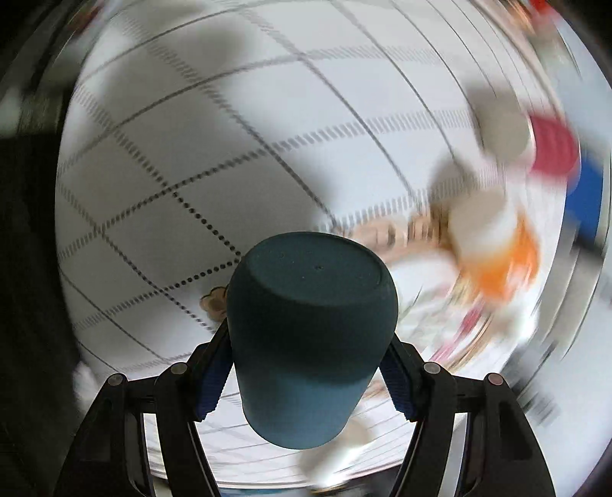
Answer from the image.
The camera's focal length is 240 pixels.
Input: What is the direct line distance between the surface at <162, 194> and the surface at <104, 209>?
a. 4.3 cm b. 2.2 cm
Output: a. 4.3 cm
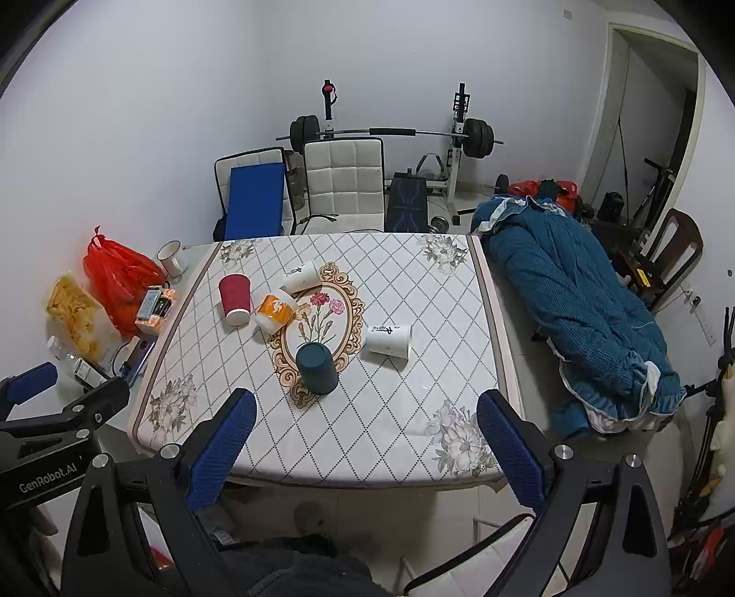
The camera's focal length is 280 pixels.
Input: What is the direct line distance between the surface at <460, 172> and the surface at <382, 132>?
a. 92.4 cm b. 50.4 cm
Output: a. 92.4 cm
